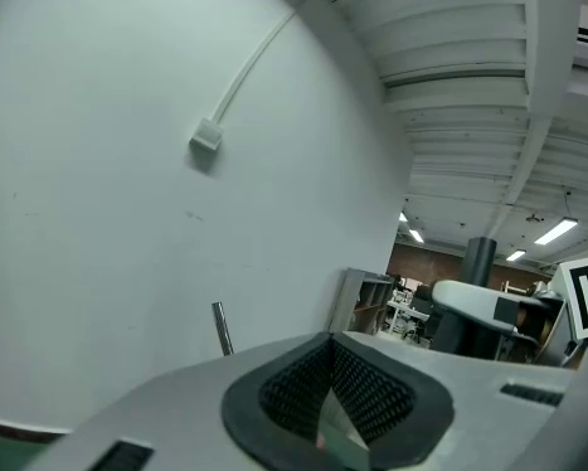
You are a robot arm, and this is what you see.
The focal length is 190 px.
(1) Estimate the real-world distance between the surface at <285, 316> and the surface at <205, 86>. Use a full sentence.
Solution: A straight line from the surface at <285, 316> to the surface at <205, 86> would be 43.7 inches long.
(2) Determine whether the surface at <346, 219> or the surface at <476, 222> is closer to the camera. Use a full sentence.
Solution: Of the two, the surface at <346, 219> and the surface at <476, 222>, the one nearest the camera is the surface at <346, 219>.
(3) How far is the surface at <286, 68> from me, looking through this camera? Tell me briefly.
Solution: The scene depth at the surface at <286, 68> is 29.0 inches.
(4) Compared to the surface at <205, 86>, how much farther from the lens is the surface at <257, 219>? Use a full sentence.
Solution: The extra depth of the surface at <257, 219> over the surface at <205, 86> is 10.1 inches.
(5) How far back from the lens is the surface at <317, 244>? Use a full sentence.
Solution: From the lens, the surface at <317, 244> is about 43.5 inches away.
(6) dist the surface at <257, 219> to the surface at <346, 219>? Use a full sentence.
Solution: The Euclidean distance from the surface at <257, 219> to the surface at <346, 219> measures 26.5 inches.
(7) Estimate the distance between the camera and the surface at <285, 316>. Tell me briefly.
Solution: The surface at <285, 316> is at a depth of 40.3 inches.
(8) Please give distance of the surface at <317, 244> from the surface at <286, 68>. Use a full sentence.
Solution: As the crow flies, the surface at <317, 244> to the surface at <286, 68> is 36.6 inches.
